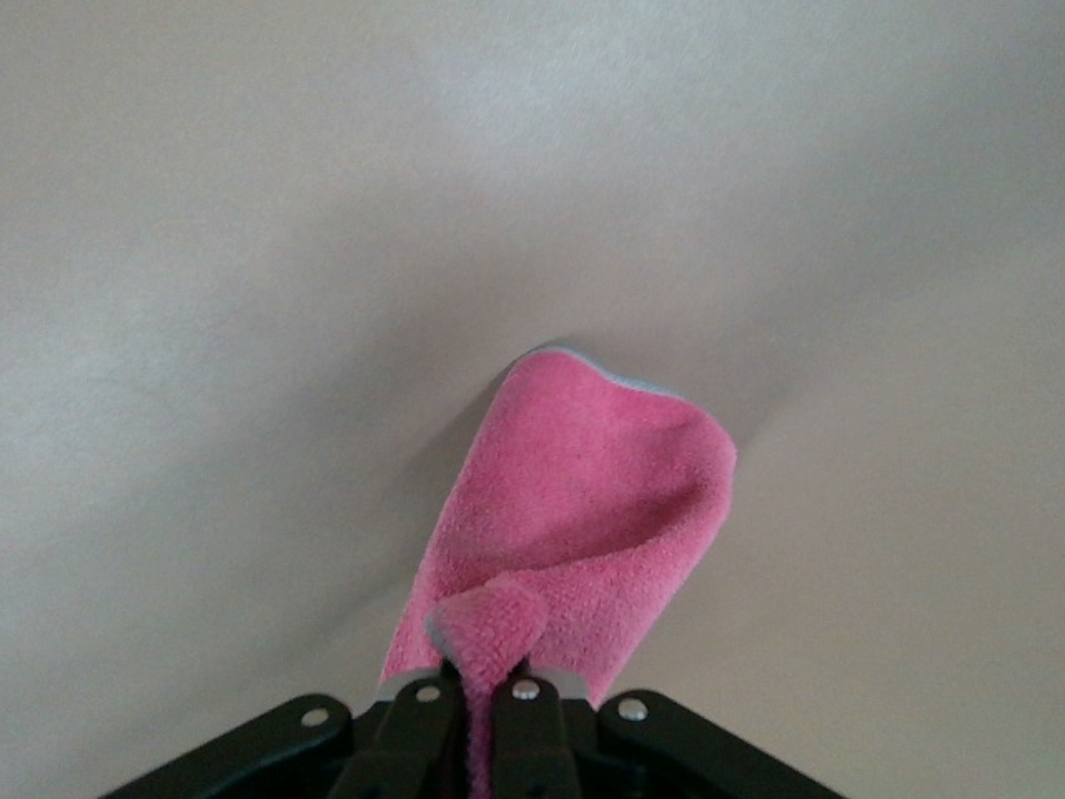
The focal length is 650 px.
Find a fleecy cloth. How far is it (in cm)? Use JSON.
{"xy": [586, 506], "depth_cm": 20.7}
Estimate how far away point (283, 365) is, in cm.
27.9
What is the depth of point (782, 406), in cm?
29.2
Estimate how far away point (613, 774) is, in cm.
10.7
